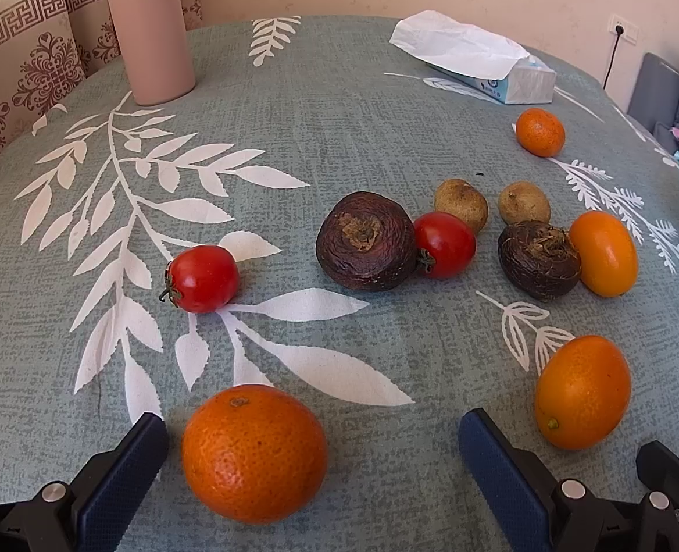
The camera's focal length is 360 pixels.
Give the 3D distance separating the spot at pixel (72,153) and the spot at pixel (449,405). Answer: approx 293 millimeters
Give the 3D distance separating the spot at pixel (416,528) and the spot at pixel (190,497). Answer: approx 69 millimeters
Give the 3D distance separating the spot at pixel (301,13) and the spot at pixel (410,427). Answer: approx 1172 millimeters
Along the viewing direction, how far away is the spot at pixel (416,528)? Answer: The depth is 85 millimeters.
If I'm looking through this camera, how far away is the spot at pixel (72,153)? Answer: I'd say 207 millimeters.
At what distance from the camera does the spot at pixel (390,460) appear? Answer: Estimated at 100 millimeters.
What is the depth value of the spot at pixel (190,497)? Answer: It's about 87 millimeters away.
